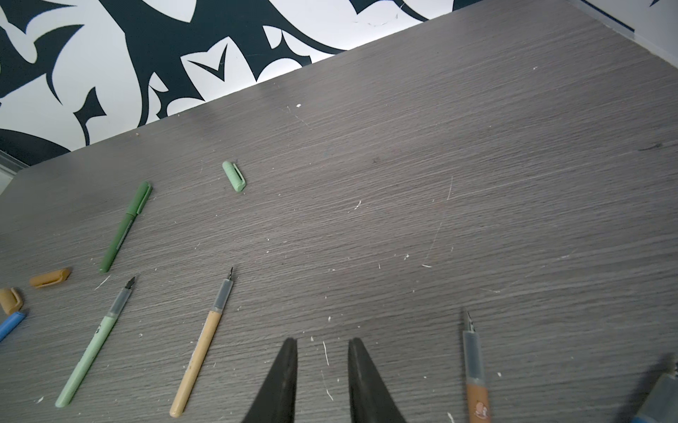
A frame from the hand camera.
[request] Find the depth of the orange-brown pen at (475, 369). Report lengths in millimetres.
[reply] Around 160 millimetres.
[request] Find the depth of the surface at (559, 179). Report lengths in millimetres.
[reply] Around 214 millimetres.
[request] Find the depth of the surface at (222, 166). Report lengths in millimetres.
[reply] Around 362 millimetres.
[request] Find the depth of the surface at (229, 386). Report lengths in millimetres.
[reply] Around 206 millimetres.
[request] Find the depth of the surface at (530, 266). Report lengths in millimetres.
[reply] Around 187 millimetres.
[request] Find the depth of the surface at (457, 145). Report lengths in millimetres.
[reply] Around 263 millimetres.
